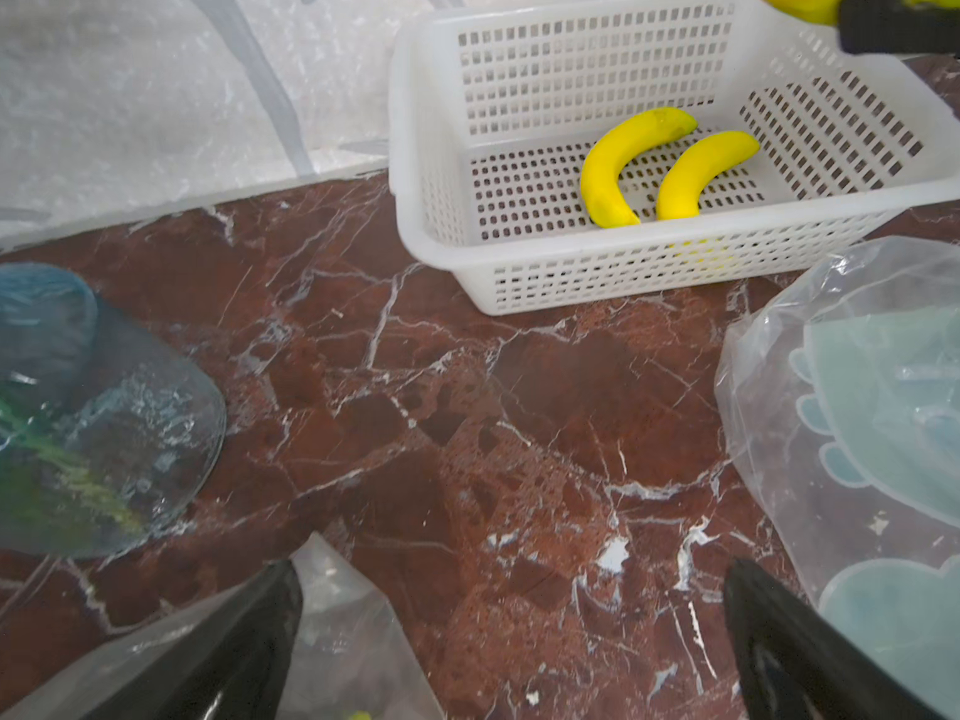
Is the gripper to the right or left of the banana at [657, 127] in the image?
=> left
Moving the white basket at [511, 83] toward the banana: is that a move to the left or to the right in this view?
=> right
